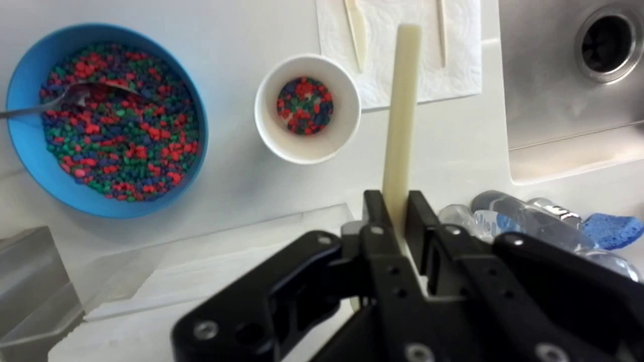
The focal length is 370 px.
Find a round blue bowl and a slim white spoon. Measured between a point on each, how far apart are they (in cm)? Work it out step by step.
Round blue bowl: pixel (35, 151), depth: about 34.9 cm
Slim white spoon: pixel (402, 110), depth: about 14.9 cm
Gap across the image: about 30.5 cm
Depth gap = 34.9 - 14.9 = 20.0 cm
Total distance = sqrt(gap across the image^2 + depth gap^2) = sqrt(30.5^2 + 20.0^2) = 36.5 cm
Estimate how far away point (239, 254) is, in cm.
44.1
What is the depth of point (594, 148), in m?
0.639
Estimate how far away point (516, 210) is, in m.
0.387
